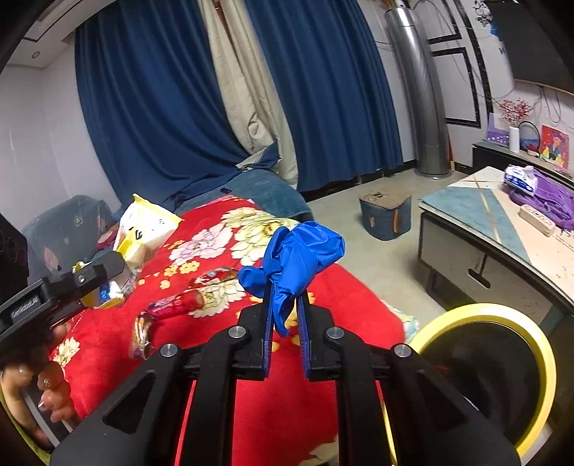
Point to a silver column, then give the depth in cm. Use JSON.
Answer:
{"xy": [420, 90], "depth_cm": 143.9}

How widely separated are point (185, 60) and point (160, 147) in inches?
29.87

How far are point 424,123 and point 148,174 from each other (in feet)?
8.163

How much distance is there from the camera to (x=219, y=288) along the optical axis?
1.090ft

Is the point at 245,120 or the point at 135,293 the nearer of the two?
the point at 135,293

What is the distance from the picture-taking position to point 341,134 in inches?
70.17

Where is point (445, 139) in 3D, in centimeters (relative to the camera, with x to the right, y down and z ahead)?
(160.4, -95.8, 162.4)

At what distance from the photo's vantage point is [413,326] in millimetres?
227

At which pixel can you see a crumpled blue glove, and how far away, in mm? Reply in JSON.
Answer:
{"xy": [297, 251], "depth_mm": 116}

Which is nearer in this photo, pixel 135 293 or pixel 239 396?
pixel 239 396

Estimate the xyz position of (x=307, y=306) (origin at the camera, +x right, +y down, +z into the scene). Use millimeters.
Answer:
(10, 33, 97)

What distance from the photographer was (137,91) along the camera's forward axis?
1.177 m

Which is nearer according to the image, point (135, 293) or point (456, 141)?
point (135, 293)

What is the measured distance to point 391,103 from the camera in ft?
5.503

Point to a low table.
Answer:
[502, 229]

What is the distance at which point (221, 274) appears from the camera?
353 mm

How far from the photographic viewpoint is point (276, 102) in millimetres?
1560

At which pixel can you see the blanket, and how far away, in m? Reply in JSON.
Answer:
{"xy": [359, 301], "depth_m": 0.236}

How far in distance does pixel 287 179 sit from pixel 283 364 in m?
1.819

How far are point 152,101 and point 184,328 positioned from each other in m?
1.801

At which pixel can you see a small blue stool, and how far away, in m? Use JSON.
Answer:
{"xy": [386, 213], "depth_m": 1.153}

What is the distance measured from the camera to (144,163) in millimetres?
1392

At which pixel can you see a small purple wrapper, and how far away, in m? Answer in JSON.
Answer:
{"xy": [141, 337], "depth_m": 0.232}
